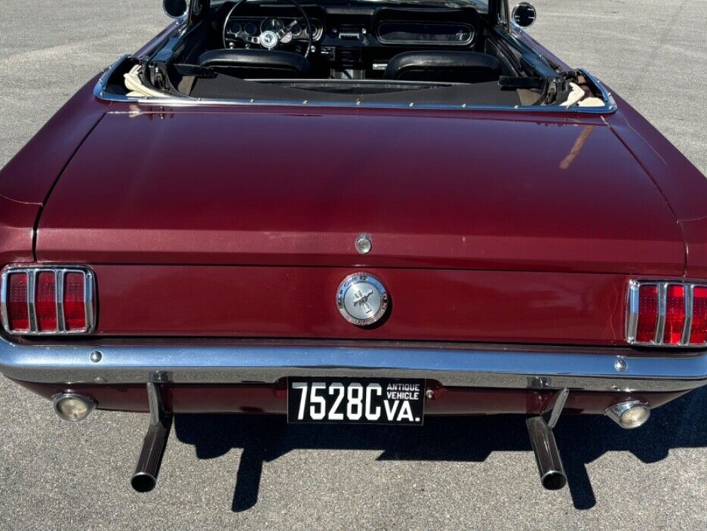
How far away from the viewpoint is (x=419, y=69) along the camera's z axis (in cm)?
319

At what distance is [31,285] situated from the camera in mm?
2062

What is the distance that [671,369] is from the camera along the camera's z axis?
2131 mm

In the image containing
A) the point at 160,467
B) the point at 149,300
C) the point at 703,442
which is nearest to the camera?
the point at 149,300

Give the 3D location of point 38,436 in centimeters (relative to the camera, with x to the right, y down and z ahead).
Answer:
(-100, 54, 282)

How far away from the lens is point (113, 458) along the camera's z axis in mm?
2713

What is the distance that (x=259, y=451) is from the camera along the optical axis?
2.78m

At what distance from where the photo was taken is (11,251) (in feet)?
6.75

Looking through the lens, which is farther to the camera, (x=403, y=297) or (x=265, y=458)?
(x=265, y=458)

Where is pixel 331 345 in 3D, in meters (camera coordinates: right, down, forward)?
(-0.05, 0.19, 2.10)

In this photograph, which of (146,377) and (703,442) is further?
(703,442)

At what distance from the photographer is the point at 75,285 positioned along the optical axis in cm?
206

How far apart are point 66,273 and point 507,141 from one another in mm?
1287

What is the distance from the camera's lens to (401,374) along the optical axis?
6.88ft

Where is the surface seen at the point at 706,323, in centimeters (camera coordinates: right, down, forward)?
(86, 14, 214)

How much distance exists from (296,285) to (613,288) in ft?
2.46

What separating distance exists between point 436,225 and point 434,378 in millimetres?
363

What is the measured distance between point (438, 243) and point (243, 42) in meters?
2.39

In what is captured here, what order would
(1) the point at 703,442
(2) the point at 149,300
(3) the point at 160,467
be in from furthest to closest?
(1) the point at 703,442, (3) the point at 160,467, (2) the point at 149,300

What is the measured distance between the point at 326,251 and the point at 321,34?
2.42 m

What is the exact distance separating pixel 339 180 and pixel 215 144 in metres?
0.43

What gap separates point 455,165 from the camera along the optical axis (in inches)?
93.2

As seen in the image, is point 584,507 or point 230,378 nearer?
point 230,378
